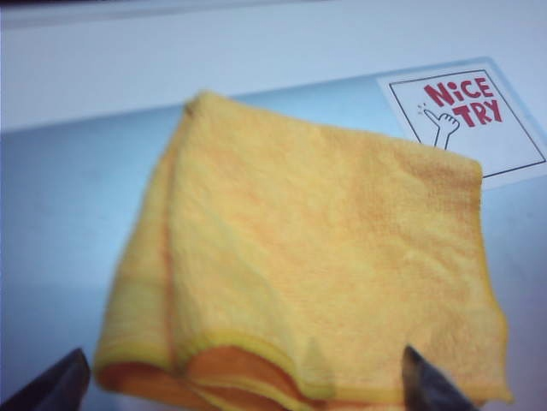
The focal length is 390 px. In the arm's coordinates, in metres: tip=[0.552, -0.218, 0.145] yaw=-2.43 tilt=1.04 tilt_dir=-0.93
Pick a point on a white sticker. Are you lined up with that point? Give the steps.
White sticker: at (458, 109)
Spot straight below the gripper: (235, 388)
Gap right in the picture ~ 0.128 m
Gap up in the picture ~ 0.163 m
Picture right, in the arm's axes = (cos(yaw), sin(yaw)) = (cos(-2.43), sin(-2.43)) = (-0.757, -0.653)
Picture up, in the arm's axes = (-sin(yaw), cos(yaw)) = (0.653, -0.757)
Move = gap right * picture right + gap up * picture up = 0.128 * (-0.757, -0.653) + 0.163 * (0.653, -0.757) = (0.010, -0.207) m
Target = tip + move = (0.552, -0.218) + (0.010, -0.207) = (0.562, -0.425) m
Length of the move = sqrt(0.010**2 + (-0.207)**2) = 0.207 m
Lined up (within 0.02 m)? 0.207 >= 0.02, so no
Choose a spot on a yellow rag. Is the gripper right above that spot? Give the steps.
Yellow rag: at (299, 248)
Spot straight below the gripper: (235, 388)
Gap right in the picture ~ 0.027 m
Gap up in the picture ~ 0.062 m
Picture right, in the arm's axes = (cos(yaw), sin(yaw)) = (cos(-2.43), sin(-2.43)) = (-0.757, -0.653)
Picture up, in the arm's axes = (-sin(yaw), cos(yaw)) = (0.653, -0.757)
Move = gap right * picture right + gap up * picture up = 0.027 * (-0.757, -0.653) + 0.062 * (0.653, -0.757) = (0.020, -0.065) m
Target = tip + move = (0.552, -0.218) + (0.020, -0.065) = (0.572, -0.283) m
Length of the move = sqrt(0.020**2 + (-0.065)**2) = 0.068 m
Lined up (within 0.02 m)? 0.068 >= 0.02, so no
